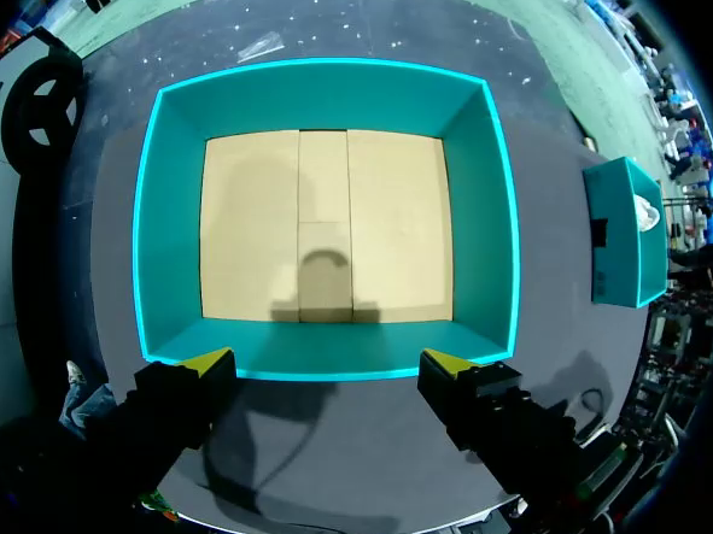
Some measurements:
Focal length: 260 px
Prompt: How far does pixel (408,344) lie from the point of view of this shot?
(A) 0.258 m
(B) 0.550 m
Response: (A)

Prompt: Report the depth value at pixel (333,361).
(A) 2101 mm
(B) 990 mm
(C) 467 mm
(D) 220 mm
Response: (D)

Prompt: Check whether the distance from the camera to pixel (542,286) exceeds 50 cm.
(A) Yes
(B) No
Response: (B)

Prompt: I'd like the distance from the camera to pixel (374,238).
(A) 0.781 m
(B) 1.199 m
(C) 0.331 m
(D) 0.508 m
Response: (C)

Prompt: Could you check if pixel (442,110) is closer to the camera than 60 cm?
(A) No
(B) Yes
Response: (B)

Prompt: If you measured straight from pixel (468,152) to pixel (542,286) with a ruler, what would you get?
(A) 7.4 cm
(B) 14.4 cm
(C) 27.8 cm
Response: (C)

